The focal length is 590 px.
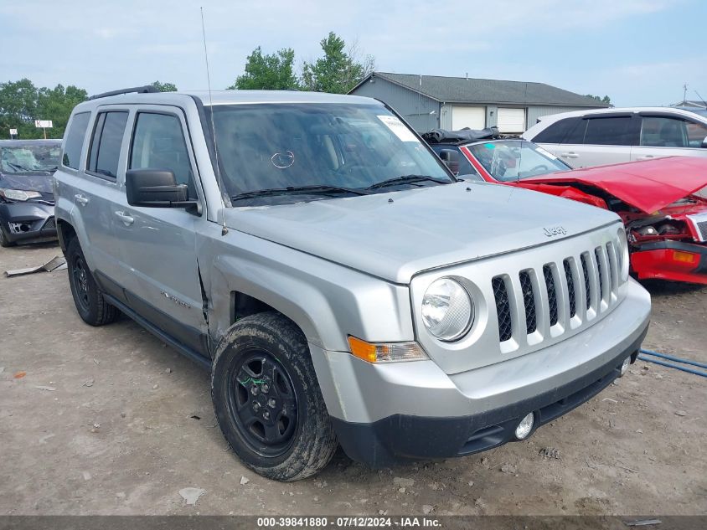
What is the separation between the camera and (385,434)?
89.0 inches

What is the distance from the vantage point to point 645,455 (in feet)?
10.0

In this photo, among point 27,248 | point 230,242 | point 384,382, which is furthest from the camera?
point 27,248

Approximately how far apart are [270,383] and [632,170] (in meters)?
4.23

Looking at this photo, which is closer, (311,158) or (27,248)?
(311,158)

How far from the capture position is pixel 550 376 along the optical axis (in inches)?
92.1

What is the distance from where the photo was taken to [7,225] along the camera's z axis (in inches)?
367

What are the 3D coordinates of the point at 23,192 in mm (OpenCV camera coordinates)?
(-5247, -1157, 9379)

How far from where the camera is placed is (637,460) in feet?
9.93

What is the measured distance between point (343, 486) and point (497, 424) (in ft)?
3.12

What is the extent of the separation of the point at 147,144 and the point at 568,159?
684cm

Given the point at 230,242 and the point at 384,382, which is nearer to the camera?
the point at 384,382

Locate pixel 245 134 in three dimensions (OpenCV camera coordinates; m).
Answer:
(-0.60, -0.73, 3.29)

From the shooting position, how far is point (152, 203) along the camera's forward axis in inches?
119

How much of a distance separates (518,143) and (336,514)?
5.96m

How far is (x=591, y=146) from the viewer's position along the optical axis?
8690mm

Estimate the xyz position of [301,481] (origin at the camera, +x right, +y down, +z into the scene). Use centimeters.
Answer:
(-26, 106, 289)

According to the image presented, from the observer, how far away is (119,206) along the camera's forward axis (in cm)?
398

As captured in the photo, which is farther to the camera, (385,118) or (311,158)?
(385,118)

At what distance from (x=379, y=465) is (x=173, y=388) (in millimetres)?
2158

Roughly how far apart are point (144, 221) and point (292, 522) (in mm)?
2021

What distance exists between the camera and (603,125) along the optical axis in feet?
28.6

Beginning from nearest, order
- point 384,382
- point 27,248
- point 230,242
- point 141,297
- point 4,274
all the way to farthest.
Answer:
point 384,382
point 230,242
point 141,297
point 4,274
point 27,248
